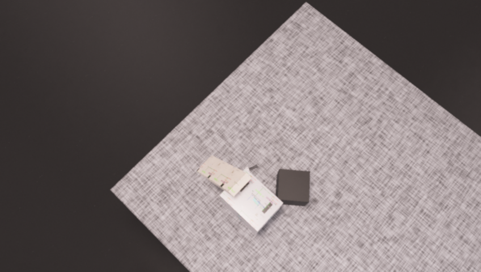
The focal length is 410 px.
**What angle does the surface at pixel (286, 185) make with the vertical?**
Roughly 90°

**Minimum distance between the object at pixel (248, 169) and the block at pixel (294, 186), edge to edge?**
Roughly 37 millimeters

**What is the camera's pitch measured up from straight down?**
Roughly 17°

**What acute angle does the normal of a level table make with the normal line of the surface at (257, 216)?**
Roughly 0°

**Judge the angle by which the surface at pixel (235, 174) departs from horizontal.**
Roughly 54°

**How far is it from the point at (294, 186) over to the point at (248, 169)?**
Roughly 95 millimeters

